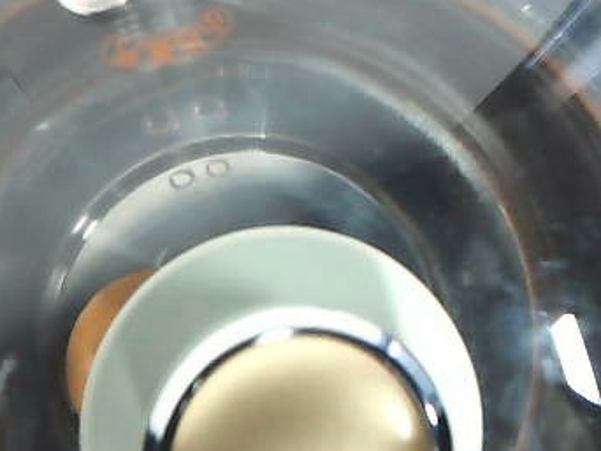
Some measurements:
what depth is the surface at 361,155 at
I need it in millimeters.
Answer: 253 mm
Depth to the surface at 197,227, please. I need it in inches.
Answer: 10.3 in
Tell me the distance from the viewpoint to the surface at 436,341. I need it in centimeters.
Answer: 13.6 cm
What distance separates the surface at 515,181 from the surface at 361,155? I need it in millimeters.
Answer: 51 mm
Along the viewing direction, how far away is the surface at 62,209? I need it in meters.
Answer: 0.244 m
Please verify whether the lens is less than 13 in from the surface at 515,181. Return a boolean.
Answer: true
